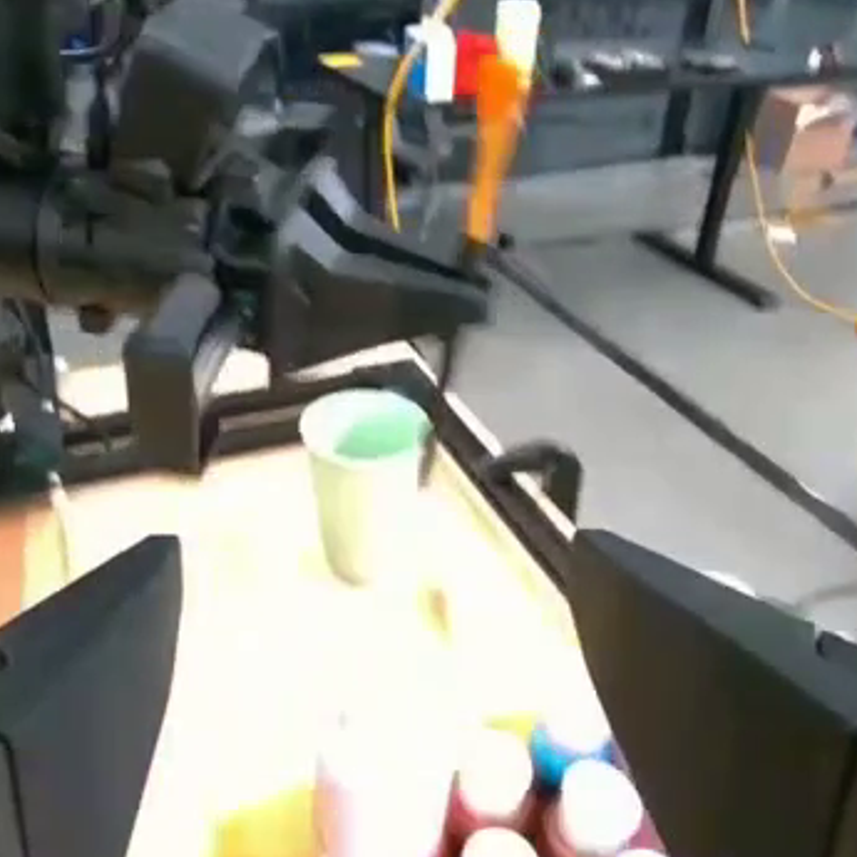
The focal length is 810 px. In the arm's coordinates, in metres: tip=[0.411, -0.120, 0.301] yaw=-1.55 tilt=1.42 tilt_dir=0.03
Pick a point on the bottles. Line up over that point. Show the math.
Bottles: pixel (500, 808)
Where the gripper would land: below the image
Offset right in the image ≈ 0.052 m
Offset up in the image ≈ 0.109 m
Image right, in the arm's axes = (cos(yaw), sin(yaw)) = (cos(-1.55), sin(-1.55)) = (0.021, -1.000)
Image up, in the arm's axes = (-sin(yaw), cos(yaw)) = (1.000, 0.021)
Move = offset right × image right + offset up × image up = 0.052 × (0.021, -1.000) + 0.109 × (1.000, 0.021) = (0.110, -0.050) m
Target = tip + move = (0.411, -0.120) + (0.110, -0.050) = (0.521, -0.170) m
Length of the move = √(0.110² + (-0.050)²) = 0.121 m
Lined up already (within 0.02 m)? 0.121 ≥ 0.02, so no
